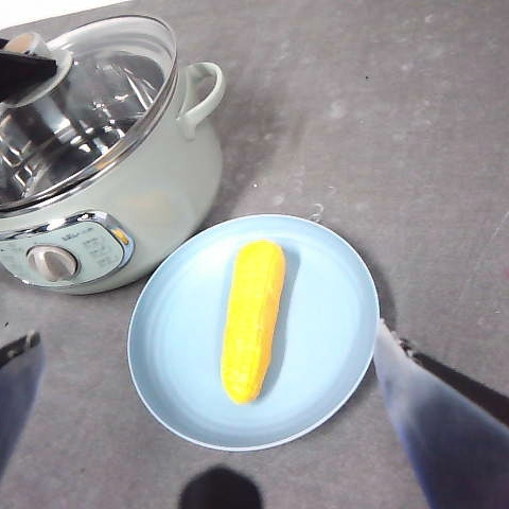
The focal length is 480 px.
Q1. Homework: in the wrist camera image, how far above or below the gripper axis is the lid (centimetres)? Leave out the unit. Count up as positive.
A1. 7.5

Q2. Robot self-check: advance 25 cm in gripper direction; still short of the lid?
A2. Yes

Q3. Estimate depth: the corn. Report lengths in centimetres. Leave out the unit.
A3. 34.9

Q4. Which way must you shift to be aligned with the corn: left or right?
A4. right

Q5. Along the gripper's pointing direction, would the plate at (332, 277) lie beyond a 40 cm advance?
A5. No

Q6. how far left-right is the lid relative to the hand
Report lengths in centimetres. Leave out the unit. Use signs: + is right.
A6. -9.8

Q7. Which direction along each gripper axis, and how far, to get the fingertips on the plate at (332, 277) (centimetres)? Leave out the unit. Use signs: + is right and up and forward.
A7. [9.7, -8.5, 23.6]

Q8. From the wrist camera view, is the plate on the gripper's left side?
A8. No

